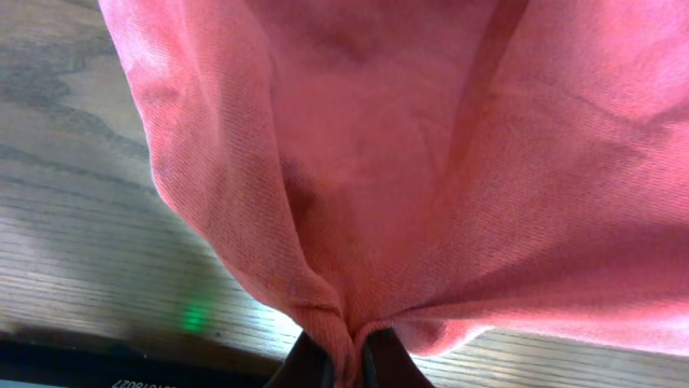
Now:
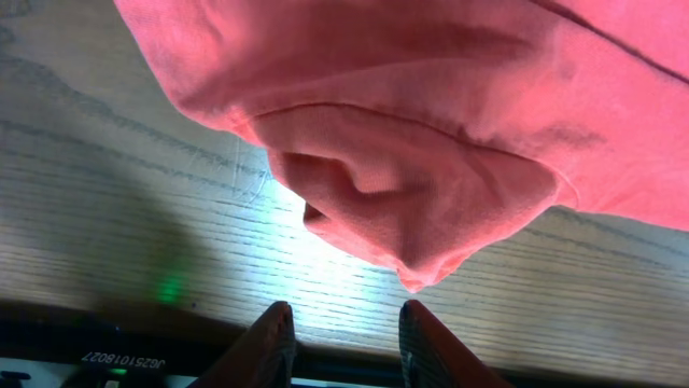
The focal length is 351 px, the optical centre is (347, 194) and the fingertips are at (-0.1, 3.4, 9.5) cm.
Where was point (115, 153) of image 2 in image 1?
[150, 190]
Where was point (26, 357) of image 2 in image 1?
[60, 384]
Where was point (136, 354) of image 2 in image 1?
[162, 382]
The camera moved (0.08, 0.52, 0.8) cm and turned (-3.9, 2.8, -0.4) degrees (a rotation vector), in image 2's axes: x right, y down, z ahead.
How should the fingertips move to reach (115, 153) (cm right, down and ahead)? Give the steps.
In image 1: (150, 190)
Lens distortion: small, but there's too little parallax to triangulate reliably
Depth ~ 17.0 cm
Right of the camera ~ -11.4 cm
Down from the camera ~ -2.0 cm
From the fingertips = (right, down, depth) - fingertips = (-11.4, -2.0, 17.0) - (-0.1, 3.4, 9.5) = (-11.3, -5.4, 7.5) cm
Between the fingers? no
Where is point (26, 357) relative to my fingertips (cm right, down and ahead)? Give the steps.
In image 1: (60, 384)
Lens distortion: small
With the camera's turn undone = (60, 384) rotated by (3.9, -2.8, 0.4) degrees = (40, 359)
Disparity in x = 40 - 26 = 14 px
Pixels from centre = 40 - 347 = -307 px
Depth = (focal length * move right - pixels from centre * move ahead) / disparity = (351 * 0.08 - (-307) * 0.8) / 14 = (28.08 - (-245.6)) / 14 = 273.68 / 14 = 19.5 cm
Right of the camera ~ -18.0 cm
Down from the camera ~ 9.2 cm
From the fingertips = (right, down, depth) - fingertips = (-18.0, 9.2, 19.5) - (-0.1, 3.4, 9.5) = (-17.9, 5.8, 10.0) cm
Between the fingers? no
